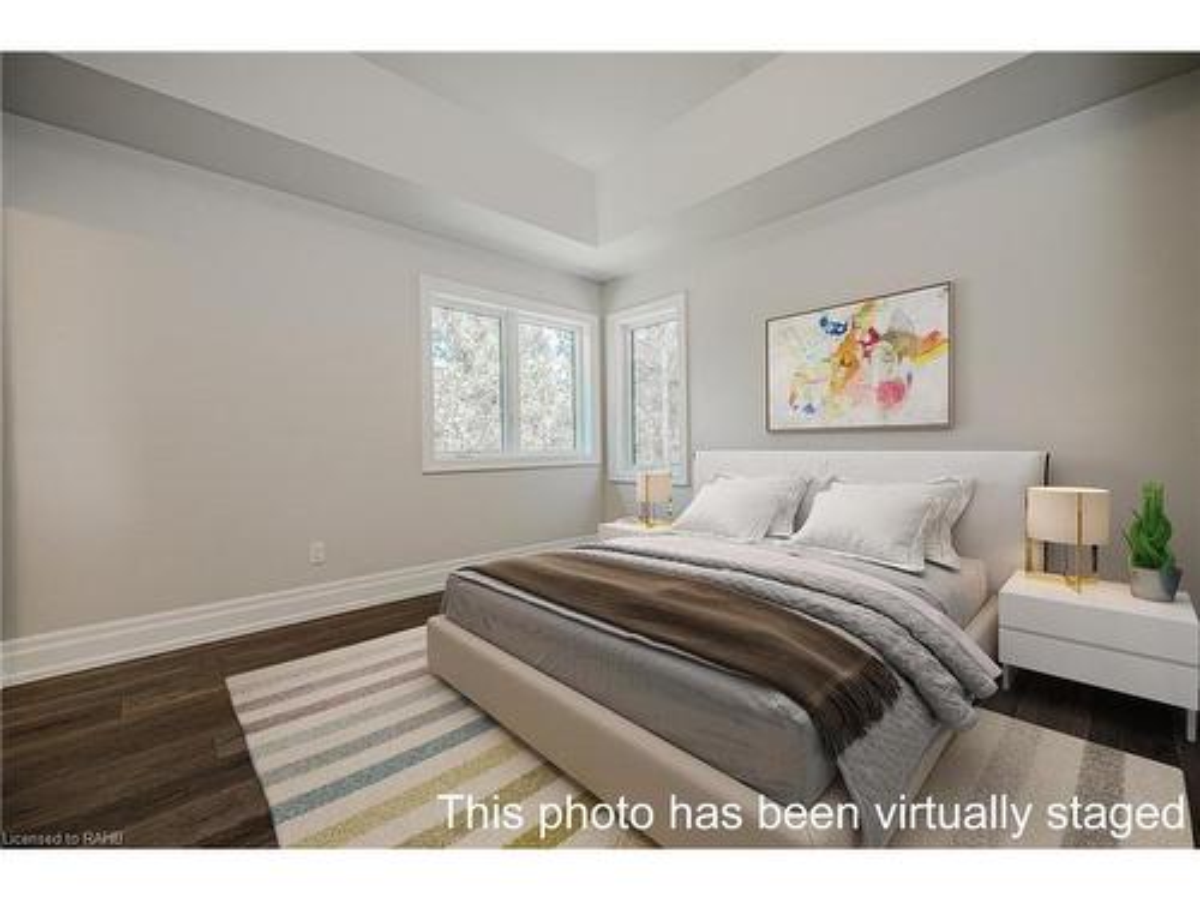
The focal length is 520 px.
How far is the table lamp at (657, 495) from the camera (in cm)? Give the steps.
Edge pixels: (654, 471), (656, 526)
True size ≈ 40.0 cm
Apparent size = sqrt((656 - 654)^2 + (526 - 471)^2) = 55 px
Depth = focal length * true size / apparent size = 520 * 40.0 / 55 = 378.2 cm
